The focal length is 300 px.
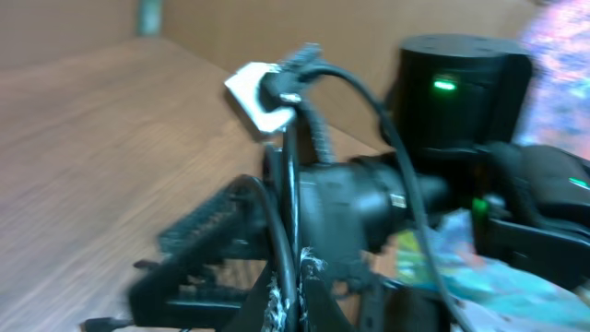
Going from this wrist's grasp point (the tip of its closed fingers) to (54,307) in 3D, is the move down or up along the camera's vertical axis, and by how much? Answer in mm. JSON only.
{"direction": "down", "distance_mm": 120}

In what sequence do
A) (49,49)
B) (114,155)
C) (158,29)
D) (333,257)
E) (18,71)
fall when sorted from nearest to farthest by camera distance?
(333,257) → (114,155) → (18,71) → (49,49) → (158,29)

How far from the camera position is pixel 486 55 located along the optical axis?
0.502ft

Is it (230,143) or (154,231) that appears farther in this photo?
(230,143)

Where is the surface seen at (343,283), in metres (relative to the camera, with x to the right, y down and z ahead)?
(0.022, 0.053, 0.136)

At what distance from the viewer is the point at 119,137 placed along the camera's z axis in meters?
0.527

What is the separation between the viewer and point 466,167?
0.631 ft

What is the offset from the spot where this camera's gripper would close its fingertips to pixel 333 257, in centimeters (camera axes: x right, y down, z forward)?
(1.7, 0.6, 3.5)

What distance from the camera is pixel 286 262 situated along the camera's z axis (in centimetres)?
8.3

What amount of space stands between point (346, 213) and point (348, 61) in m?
0.650

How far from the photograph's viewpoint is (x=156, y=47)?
2.621ft

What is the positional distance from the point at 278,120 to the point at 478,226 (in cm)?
13.6

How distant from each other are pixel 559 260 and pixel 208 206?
216mm

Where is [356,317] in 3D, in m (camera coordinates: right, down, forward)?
(0.087, 0.218, 0.430)

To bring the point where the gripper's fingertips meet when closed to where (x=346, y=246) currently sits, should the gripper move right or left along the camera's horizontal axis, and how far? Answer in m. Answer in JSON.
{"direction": "right", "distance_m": 0.024}

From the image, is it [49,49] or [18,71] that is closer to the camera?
[18,71]

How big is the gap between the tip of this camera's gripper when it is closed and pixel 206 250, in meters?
0.040

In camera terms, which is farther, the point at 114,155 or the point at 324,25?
the point at 324,25

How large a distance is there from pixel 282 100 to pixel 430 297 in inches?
10.58

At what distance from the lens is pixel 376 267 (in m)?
0.527

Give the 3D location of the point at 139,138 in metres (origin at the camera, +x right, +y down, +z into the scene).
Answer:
(-0.285, -0.050, 0.543)

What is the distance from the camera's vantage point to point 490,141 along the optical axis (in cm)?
17.8

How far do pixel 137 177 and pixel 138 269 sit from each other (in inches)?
6.37

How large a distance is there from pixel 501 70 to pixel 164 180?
0.479 metres

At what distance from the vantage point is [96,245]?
385 mm

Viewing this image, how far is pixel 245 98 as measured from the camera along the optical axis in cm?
16.5

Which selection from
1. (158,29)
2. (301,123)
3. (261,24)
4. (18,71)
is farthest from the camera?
(158,29)
